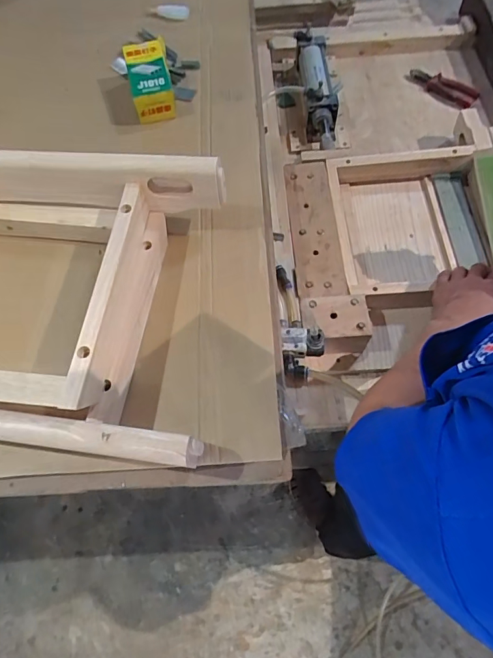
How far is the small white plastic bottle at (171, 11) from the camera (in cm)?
83.0
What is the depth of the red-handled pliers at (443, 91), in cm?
93.5
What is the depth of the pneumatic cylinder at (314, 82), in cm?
88.9
